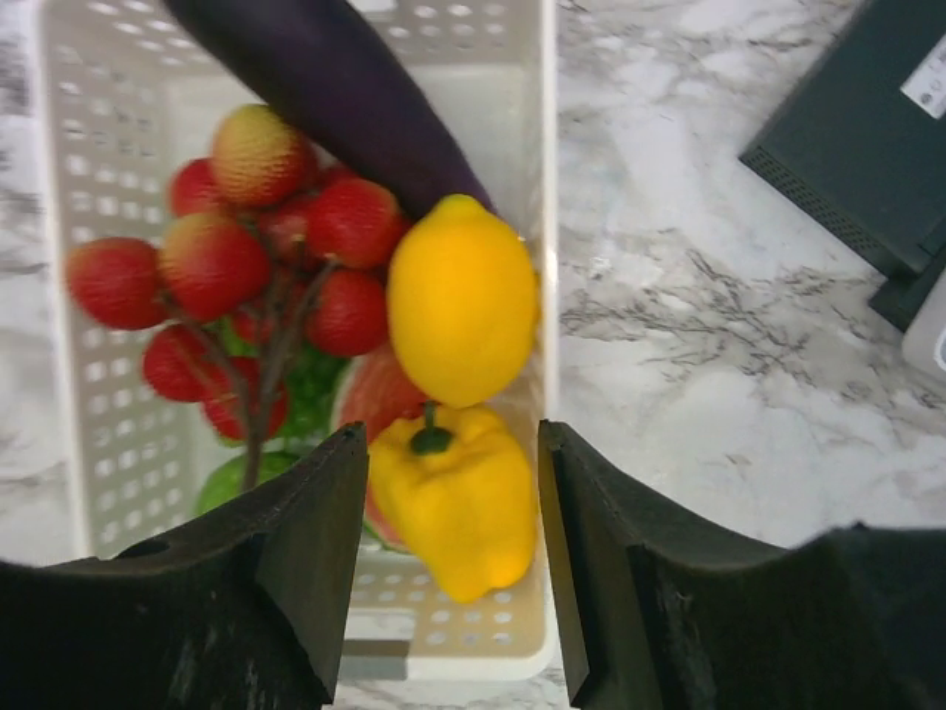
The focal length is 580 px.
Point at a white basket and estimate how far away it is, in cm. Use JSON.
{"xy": [133, 99], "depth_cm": 27.9}
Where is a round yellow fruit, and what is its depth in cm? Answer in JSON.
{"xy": [461, 277], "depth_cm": 22.0}
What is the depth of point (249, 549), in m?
0.07
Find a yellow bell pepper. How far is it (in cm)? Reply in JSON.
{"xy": [451, 484], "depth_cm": 24.6}
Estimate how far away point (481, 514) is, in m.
0.25
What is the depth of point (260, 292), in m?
0.24
